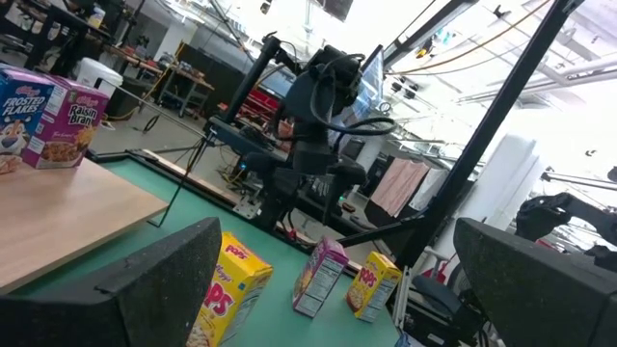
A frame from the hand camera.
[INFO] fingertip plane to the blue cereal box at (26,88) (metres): 0.26
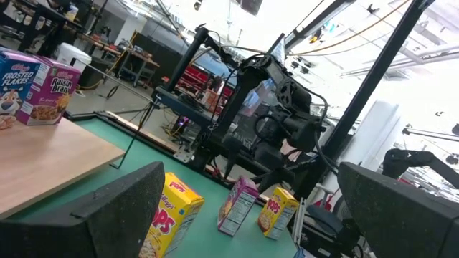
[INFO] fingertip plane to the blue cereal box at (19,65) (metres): 0.26
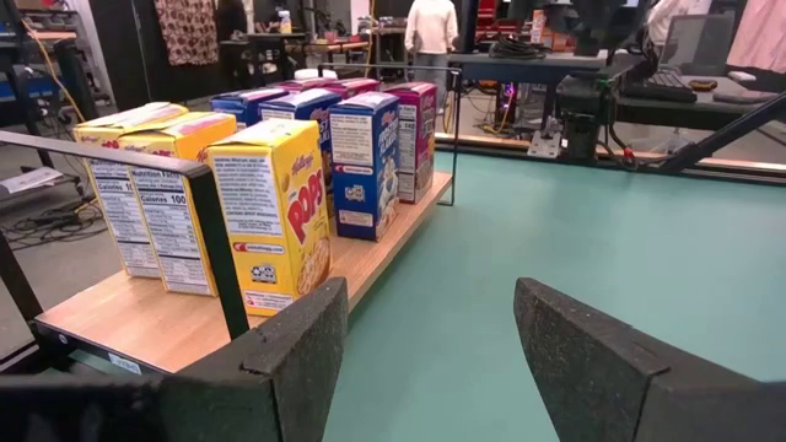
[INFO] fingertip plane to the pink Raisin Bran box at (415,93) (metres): 0.32
